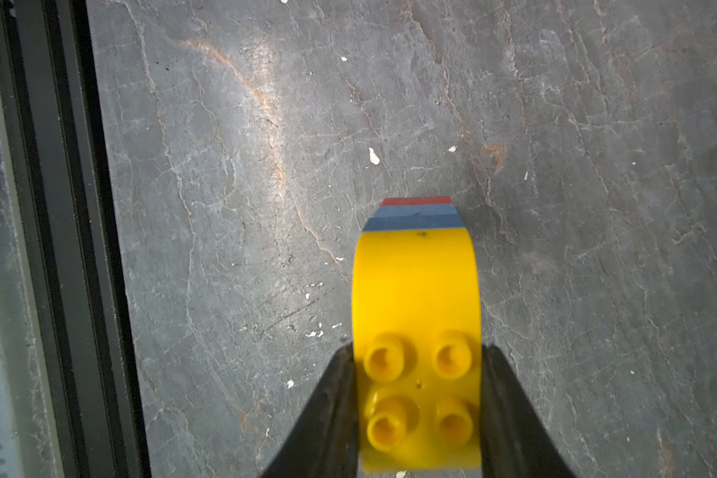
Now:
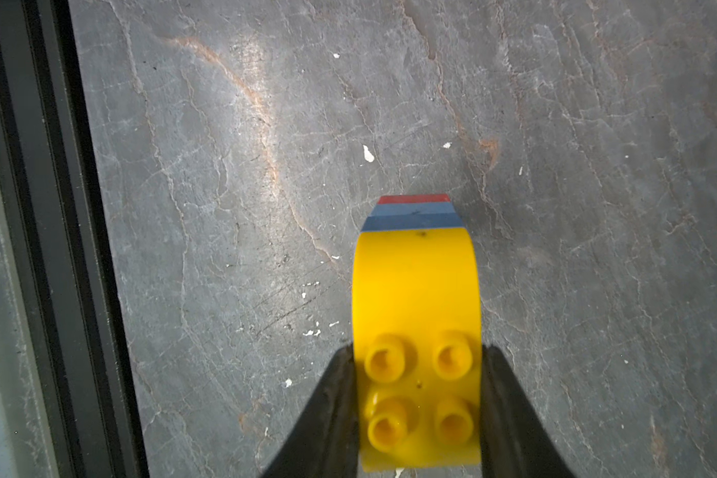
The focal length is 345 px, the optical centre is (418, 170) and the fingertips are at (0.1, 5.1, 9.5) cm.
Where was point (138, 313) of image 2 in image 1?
[144, 310]
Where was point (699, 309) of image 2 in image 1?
[708, 321]
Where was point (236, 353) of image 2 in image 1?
[239, 352]
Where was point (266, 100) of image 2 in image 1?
[274, 101]
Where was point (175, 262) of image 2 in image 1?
[182, 260]
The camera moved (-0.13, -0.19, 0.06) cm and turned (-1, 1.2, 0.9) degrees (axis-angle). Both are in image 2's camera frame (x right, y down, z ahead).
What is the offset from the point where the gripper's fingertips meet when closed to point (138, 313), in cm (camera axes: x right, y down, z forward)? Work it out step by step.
Same point in image 1: (144, 310)
Lens distortion: small
Without the rotation = (144, 310) rotated by (1, -1.2, -0.9) degrees = (136, 310)
Parallax in y = 310 - 313 = -3 px, too small to triangulate
Estimated depth ≈ 24.6 cm
Right of the camera ≈ -20.0 cm
Down from the camera ≈ 9.6 cm
From the fingertips = (right, down, depth) - fingertips = (-20.0, 9.6, 24.6) - (0.1, 5.1, 9.5) = (-20.1, 4.5, 15.1) cm
Between the fingers? no
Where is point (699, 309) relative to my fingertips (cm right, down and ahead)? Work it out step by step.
Same point in image 1: (708, 321)
Lens distortion: small
Without the rotation = (708, 321) rotated by (1, -1.2, -0.9) degrees = (696, 307)
Parallax in x = 696 - 699 = -3 px, too small to triangulate
Estimated depth ≈ 24.3 cm
Right of the camera ≈ 19.9 cm
Down from the camera ≈ 9.2 cm
From the fingertips = (right, down, depth) - fingertips = (19.9, 9.2, 24.3) - (0.1, 5.1, 9.5) = (19.8, 4.1, 14.8) cm
Between the fingers? no
